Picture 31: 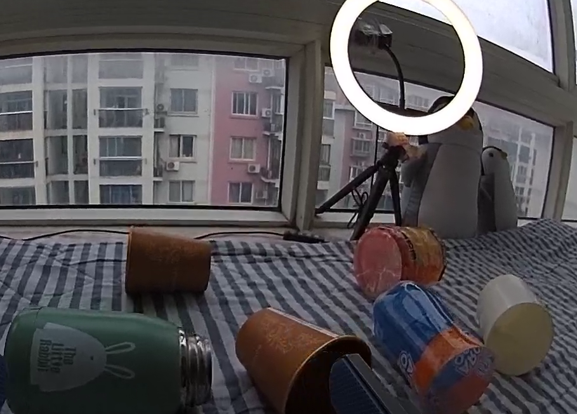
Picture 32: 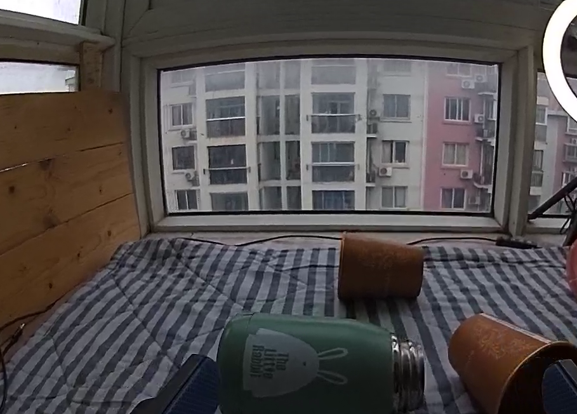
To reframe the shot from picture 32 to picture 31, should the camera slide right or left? Right
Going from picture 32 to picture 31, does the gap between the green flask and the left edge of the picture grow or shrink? Shrink
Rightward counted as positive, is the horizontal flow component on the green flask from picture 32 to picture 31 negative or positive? Negative
